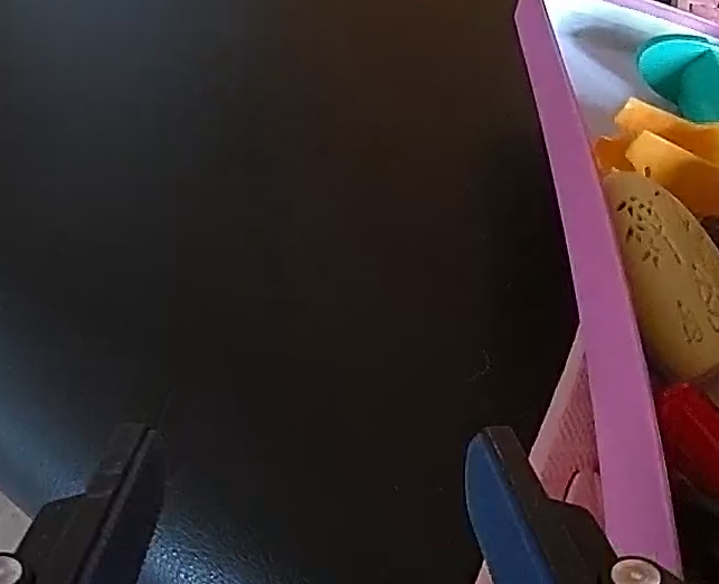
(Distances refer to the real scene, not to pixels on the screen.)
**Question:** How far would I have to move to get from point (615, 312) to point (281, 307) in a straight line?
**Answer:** 103 mm.

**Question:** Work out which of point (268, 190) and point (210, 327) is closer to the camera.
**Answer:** Point (210, 327).

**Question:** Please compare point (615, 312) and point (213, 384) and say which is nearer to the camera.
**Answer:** Point (615, 312).

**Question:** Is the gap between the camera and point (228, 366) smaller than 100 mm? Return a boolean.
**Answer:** False

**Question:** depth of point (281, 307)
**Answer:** 217 mm.

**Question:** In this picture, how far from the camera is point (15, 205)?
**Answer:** 231 mm.

